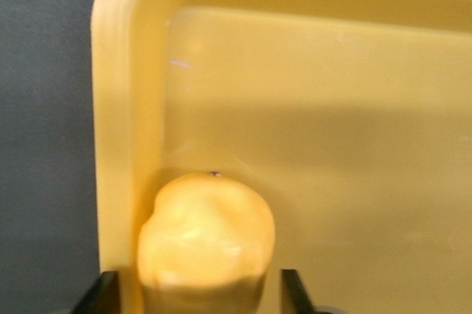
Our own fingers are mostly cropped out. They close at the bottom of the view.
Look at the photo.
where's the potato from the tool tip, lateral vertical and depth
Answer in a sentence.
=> Head 3 mm to the right, 29 mm up and 26 mm back.
